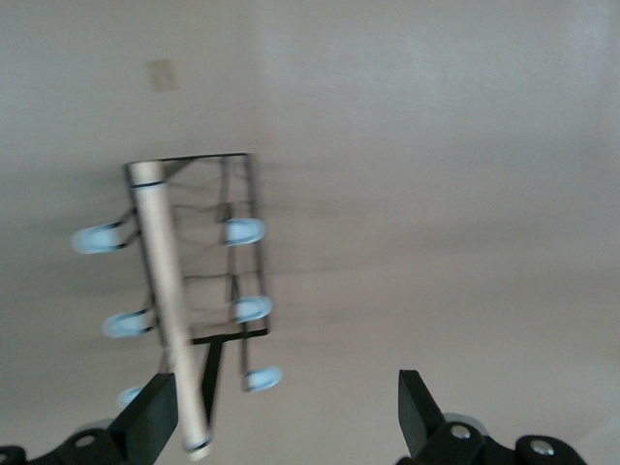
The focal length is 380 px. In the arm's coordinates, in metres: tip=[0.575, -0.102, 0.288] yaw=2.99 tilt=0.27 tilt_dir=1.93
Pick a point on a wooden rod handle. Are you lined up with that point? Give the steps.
Wooden rod handle: at (170, 301)
Spot straight below the gripper: (270, 211)
Gap right in the picture ≈ -0.079 m
Gap up in the picture ≈ -0.019 m
Picture right, in the arm's axes = (cos(yaw), sin(yaw)) = (cos(2.99), sin(2.99)) = (-0.989, 0.151)
Picture up, in the arm's axes = (-sin(yaw), cos(yaw)) = (-0.151, -0.989)
Move = gap right · picture right + gap up · picture up = -0.079 · (-0.989, 0.151) + (-0.019) · (-0.151, -0.989) = (0.081, 0.007) m
Goal = tip + move = (0.575, -0.102) + (0.081, 0.007) = (0.656, -0.095) m
Distance to move = √(0.081² + 0.007²) = 0.081 m
Lined up (within 0.02 m)? 0.081 ≥ 0.02, so no
